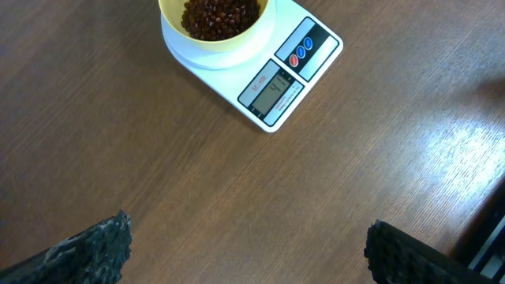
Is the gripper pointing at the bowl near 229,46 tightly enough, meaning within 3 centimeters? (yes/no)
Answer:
No
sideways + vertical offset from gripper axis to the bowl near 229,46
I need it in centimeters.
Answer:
2.6 centimeters left / 4.4 centimeters up
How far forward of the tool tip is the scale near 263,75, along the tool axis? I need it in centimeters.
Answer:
25.0 centimeters
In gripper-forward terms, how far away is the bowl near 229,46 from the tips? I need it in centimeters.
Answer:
22.8 centimeters
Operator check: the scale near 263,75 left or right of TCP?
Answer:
Right
